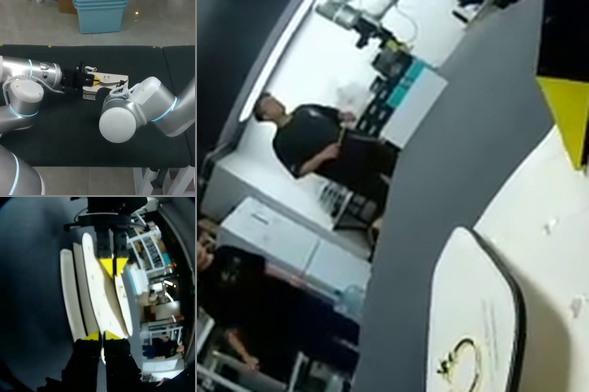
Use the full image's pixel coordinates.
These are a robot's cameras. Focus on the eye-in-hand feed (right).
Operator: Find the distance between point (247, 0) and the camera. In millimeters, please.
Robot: 4860
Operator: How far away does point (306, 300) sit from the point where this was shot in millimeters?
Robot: 2754
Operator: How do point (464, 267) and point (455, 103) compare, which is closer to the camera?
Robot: point (464, 267)
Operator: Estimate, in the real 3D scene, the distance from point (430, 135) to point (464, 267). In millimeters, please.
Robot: 867
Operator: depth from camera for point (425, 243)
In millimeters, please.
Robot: 510
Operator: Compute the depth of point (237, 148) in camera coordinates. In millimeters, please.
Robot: 6060
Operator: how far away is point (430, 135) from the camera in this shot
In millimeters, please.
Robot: 1023
